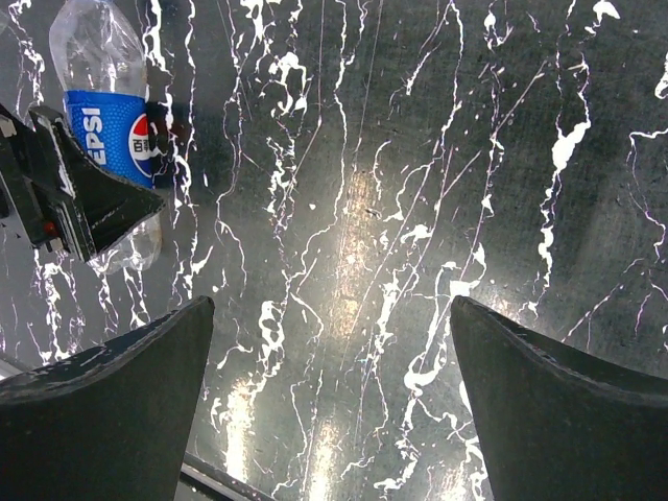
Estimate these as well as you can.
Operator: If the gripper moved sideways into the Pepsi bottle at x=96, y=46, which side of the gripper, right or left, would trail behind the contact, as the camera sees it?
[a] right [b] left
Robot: a
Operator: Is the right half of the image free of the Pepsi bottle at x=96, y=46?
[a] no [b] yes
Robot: b
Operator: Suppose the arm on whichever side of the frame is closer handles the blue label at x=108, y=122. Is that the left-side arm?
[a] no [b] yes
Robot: b
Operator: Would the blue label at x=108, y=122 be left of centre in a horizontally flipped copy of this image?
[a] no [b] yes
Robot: a
